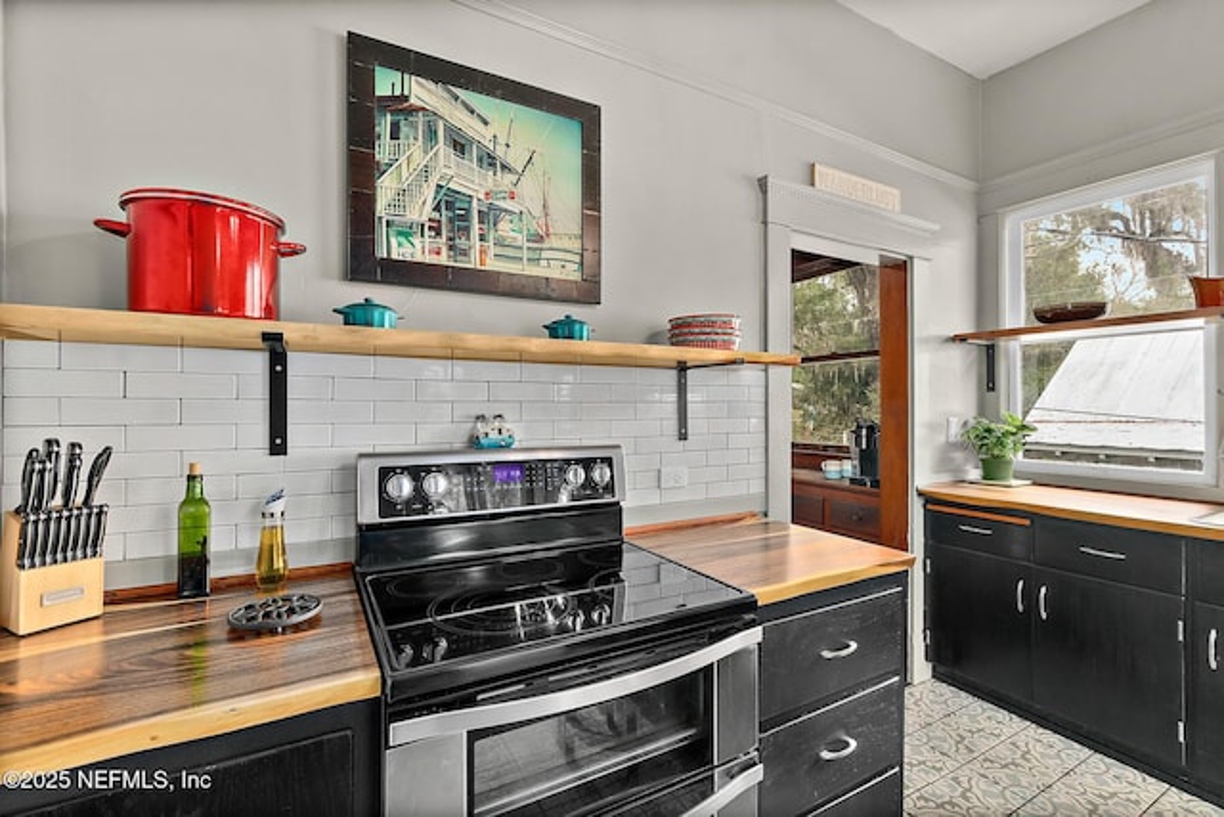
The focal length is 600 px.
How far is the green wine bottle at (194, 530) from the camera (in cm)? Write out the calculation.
Edge pixels: (194, 462), (194, 598)
Actual size ≈ 30.0 cm
Size in pixels = 598 - 462 = 136 px
Depth = focal length * actual size / size in pixels = 600 * 30.0 / 136 = 132.4 cm
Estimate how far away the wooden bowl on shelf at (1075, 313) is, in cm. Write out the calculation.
Edge pixels: (1033, 316), (1107, 308)
Actual size ≈ 33.2 cm
Size in pixels = sqrt((1107 - 1033)^2 + (316 - 308)^2) = 74 px
Depth = focal length * actual size / size in pixels = 600 * 33.2 / 74 = 269.2 cm
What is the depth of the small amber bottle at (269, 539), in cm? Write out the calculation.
Edge pixels: (272, 492), (272, 591)
Actual size ≈ 22.6 cm
Size in pixels = 591 - 492 = 99 px
Depth = focal length * actual size / size in pixels = 600 * 22.6 / 99 = 137.0 cm
